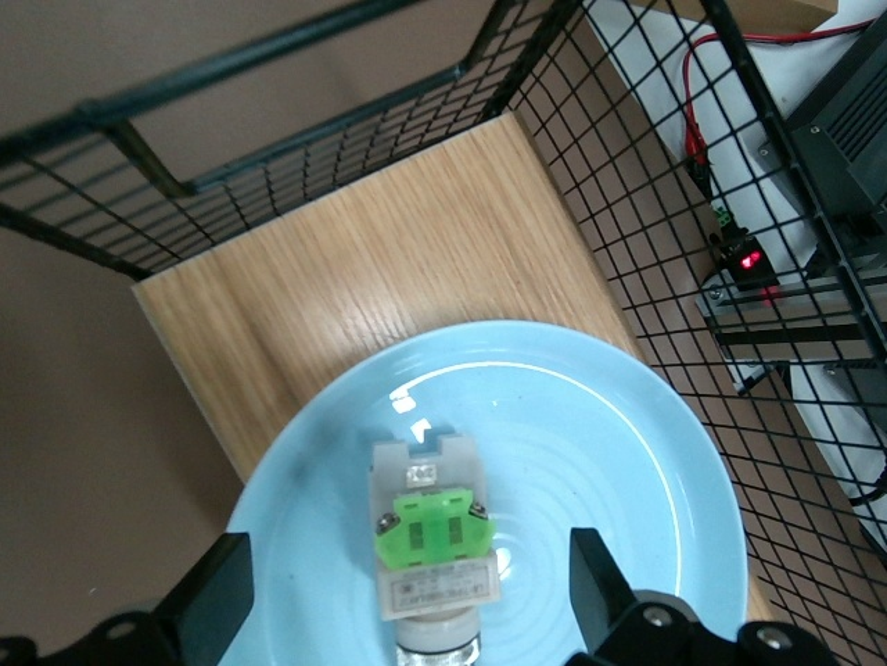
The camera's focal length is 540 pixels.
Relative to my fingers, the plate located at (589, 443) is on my right.
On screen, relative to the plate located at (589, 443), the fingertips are lower.
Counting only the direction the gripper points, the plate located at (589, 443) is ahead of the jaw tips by 0.041 metres.
